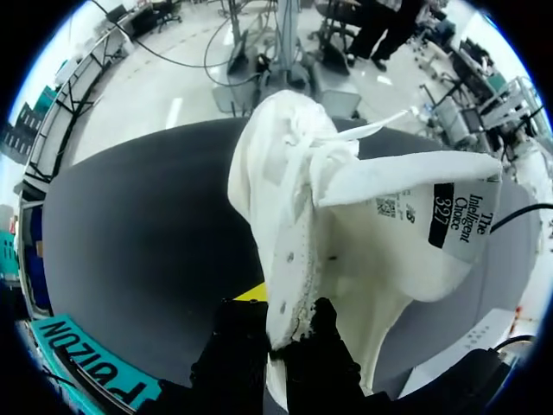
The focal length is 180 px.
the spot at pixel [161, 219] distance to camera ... 0.190 m
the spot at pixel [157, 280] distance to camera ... 0.178 m
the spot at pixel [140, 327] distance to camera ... 0.166 m
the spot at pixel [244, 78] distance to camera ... 0.707 m
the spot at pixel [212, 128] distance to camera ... 0.209 m
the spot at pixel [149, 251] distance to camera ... 0.184 m
